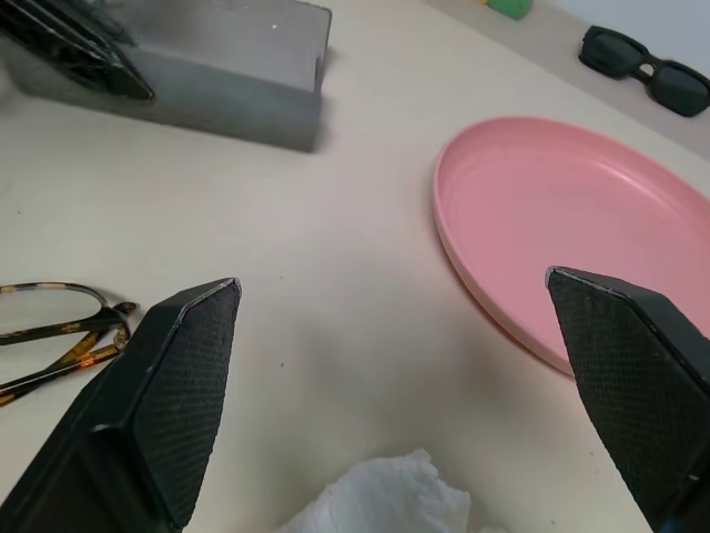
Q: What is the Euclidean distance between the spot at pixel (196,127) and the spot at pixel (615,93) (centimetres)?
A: Roughly 39.6 cm in a straight line.
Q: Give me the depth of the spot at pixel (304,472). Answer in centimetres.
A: 14.3 cm.
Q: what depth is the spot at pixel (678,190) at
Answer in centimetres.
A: Around 28.2 cm.
